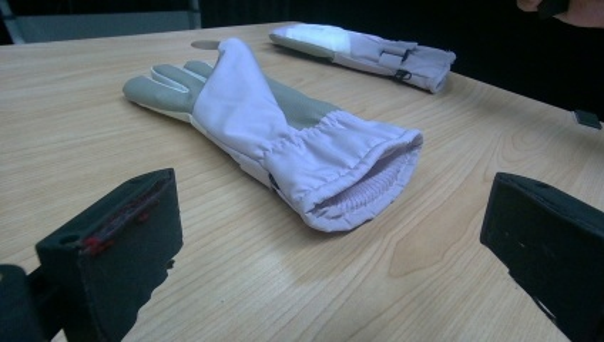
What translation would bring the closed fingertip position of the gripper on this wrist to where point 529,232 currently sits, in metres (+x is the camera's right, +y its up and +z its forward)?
(0.045, -0.007, -0.040)

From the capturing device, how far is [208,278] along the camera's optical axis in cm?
14.3

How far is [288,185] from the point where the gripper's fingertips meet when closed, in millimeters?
52

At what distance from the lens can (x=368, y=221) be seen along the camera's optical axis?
0.607ft

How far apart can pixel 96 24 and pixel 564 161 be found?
5.703 feet

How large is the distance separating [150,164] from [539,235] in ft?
0.69

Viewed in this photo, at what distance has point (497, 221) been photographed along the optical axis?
3.27 inches

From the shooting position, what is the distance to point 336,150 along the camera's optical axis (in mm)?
182

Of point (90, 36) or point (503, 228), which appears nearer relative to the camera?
point (503, 228)

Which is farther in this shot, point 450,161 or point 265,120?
point 450,161

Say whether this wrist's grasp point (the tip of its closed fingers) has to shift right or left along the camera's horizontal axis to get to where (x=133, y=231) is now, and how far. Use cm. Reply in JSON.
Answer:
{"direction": "left", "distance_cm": 4.5}

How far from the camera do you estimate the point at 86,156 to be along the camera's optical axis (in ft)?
0.68

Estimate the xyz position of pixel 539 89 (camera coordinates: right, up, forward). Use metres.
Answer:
(0.334, 0.116, 0.432)

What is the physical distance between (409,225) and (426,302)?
50 millimetres

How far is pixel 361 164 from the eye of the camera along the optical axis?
0.17 meters

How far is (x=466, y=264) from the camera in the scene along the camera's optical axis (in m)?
0.17

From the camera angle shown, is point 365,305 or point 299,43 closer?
point 365,305

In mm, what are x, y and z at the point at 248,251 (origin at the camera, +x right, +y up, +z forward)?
(-28, -41, 159)

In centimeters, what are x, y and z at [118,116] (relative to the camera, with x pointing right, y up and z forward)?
(-15.2, 4.6, 25.5)

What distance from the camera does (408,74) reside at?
36.5 centimetres

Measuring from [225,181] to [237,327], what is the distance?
9.7 cm

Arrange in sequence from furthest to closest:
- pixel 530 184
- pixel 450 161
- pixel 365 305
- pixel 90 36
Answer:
pixel 90 36 → pixel 450 161 → pixel 365 305 → pixel 530 184

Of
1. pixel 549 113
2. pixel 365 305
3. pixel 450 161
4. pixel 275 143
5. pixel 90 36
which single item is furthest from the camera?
pixel 90 36

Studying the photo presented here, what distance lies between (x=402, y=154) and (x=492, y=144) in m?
0.14

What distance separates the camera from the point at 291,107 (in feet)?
0.78

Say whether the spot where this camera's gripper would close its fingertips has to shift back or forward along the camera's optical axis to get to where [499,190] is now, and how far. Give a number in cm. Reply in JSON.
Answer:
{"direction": "back", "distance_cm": 3.2}

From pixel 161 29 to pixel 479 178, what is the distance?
1741 millimetres
